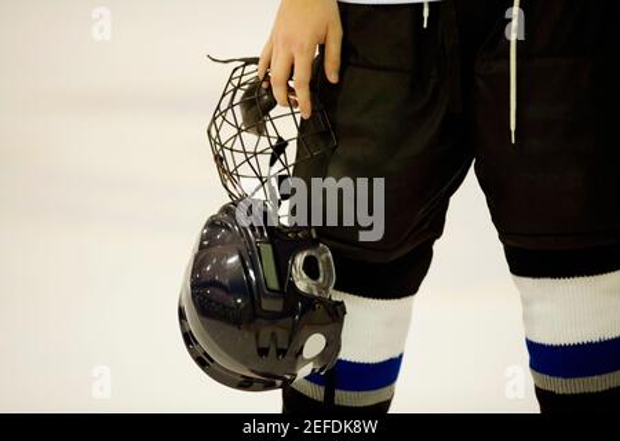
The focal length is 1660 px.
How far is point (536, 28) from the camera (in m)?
1.933
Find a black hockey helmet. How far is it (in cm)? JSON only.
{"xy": [259, 252], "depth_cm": 199.4}
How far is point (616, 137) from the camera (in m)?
1.944
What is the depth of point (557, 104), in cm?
193.5
